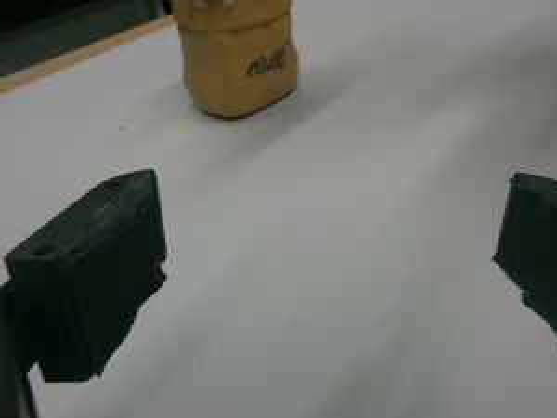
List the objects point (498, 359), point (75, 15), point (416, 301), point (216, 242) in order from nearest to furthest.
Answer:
point (498, 359) → point (416, 301) → point (216, 242) → point (75, 15)

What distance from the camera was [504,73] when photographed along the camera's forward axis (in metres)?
0.294

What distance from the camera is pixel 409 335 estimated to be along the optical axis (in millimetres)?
151

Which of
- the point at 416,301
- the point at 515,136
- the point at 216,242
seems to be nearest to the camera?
the point at 416,301

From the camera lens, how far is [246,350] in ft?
0.510

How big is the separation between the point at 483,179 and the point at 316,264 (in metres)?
0.106

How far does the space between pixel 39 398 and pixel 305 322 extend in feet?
0.331

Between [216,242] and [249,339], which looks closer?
[249,339]

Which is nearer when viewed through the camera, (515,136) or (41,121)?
(515,136)

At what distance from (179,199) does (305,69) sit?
0.561 feet

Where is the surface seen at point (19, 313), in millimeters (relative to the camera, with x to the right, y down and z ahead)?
(-43, 17, 69)

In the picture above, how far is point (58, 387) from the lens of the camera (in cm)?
15.4

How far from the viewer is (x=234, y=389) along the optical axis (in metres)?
0.145

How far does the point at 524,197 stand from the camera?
0.277 ft

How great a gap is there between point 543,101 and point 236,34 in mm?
207

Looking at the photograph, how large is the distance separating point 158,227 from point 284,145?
167mm

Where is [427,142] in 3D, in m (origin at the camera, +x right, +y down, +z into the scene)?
(0.092, -0.041, 0.241)

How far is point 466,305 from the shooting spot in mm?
157

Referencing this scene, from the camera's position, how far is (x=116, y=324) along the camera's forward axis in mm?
81

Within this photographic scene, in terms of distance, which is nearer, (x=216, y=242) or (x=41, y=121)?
(x=216, y=242)

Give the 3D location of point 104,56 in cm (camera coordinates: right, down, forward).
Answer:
(-16.9, -15.0, 40.5)

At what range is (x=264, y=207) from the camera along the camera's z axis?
215 millimetres

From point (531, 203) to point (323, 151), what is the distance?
0.553ft
